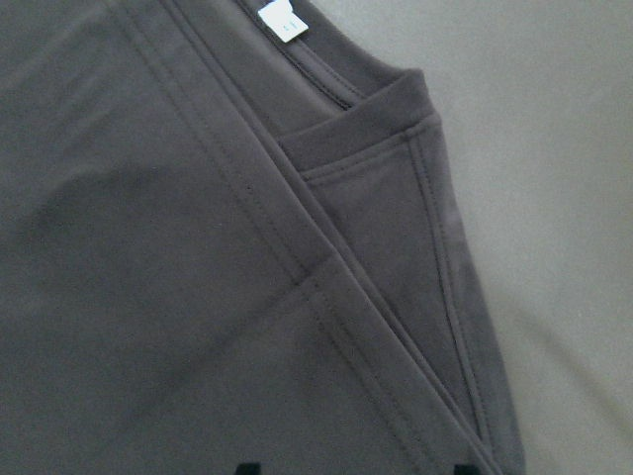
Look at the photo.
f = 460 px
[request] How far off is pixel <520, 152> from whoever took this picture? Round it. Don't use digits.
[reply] seventeen centimetres
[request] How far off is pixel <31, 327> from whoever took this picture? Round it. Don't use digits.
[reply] nineteen centimetres
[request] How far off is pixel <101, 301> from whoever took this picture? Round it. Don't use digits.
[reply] nineteen centimetres
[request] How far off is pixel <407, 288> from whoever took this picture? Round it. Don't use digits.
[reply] seventeen centimetres
